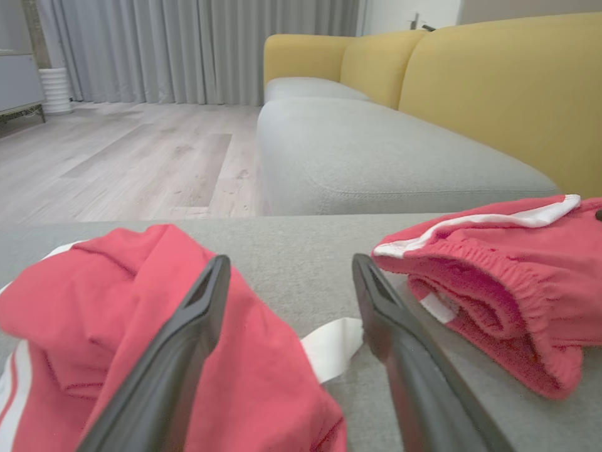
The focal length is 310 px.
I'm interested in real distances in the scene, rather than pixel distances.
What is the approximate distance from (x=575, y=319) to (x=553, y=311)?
1.4 centimetres

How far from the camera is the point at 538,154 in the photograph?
0.741m

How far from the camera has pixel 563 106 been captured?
0.686m

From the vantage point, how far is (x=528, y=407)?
0.501 ft

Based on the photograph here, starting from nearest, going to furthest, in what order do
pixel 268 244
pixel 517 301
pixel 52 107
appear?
pixel 517 301, pixel 268 244, pixel 52 107

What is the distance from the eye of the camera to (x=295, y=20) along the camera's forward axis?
307.3cm

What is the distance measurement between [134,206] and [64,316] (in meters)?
1.156

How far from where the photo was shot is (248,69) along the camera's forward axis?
3.224m

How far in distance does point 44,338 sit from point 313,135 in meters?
0.718

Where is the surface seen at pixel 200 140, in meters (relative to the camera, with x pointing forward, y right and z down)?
(1.985, -0.648, -0.550)

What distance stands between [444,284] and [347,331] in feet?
0.235

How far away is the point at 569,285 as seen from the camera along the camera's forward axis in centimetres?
15.9

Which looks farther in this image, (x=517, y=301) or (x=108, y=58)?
(x=108, y=58)

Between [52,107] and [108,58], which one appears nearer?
[52,107]

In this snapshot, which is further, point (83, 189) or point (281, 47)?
point (281, 47)

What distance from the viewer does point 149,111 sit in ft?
9.227

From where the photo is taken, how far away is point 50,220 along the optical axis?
39.63 inches

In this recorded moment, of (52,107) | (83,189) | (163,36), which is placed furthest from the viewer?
(163,36)

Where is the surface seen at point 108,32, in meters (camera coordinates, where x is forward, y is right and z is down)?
(2.887, -1.850, -1.865)

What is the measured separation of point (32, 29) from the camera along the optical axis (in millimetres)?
2279

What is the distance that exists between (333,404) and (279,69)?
2795 millimetres

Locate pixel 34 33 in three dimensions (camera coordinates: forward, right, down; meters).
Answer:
(2.293, -2.097, -1.525)

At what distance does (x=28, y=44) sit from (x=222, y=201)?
252.6cm
